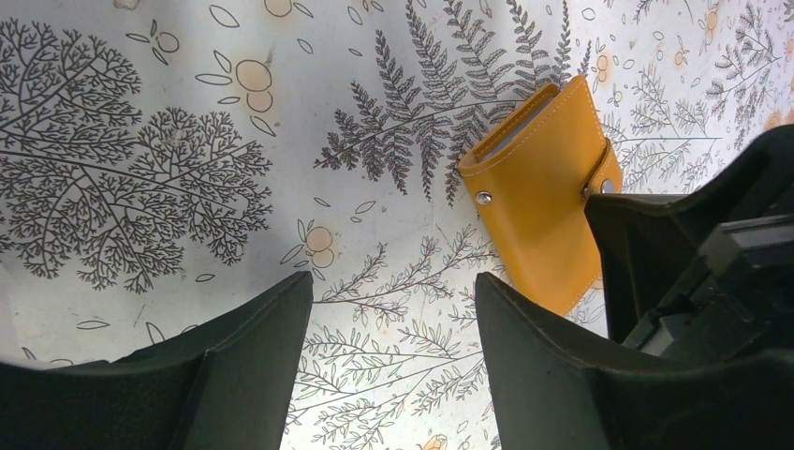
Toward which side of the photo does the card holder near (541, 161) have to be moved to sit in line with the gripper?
left
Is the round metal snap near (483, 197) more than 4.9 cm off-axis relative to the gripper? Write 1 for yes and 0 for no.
0
